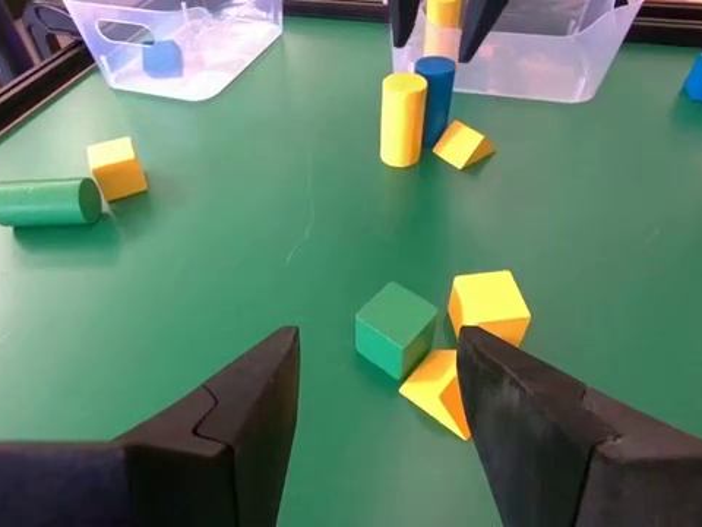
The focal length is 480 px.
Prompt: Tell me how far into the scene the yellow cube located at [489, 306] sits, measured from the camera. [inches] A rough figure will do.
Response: 9 inches

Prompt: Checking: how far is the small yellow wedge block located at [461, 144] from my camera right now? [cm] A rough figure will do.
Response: 36 centimeters

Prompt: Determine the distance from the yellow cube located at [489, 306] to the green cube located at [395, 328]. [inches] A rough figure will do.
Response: 2 inches

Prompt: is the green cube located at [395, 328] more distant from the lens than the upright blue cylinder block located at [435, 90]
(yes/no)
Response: no

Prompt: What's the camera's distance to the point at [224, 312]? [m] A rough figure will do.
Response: 0.27 meters

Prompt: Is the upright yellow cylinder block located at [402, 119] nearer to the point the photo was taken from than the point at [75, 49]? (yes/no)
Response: yes

